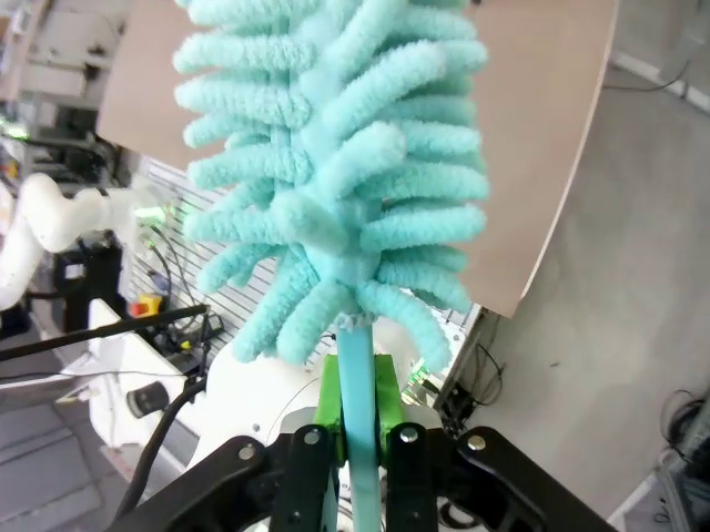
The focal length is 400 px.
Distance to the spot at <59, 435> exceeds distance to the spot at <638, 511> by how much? 1.301 m
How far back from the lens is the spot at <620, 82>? 1.059 m
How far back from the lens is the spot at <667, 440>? 1.103 m
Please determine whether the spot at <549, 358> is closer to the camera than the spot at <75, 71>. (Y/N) Y
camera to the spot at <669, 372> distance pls 1.095 m
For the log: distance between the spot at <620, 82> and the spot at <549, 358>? 1.035 m
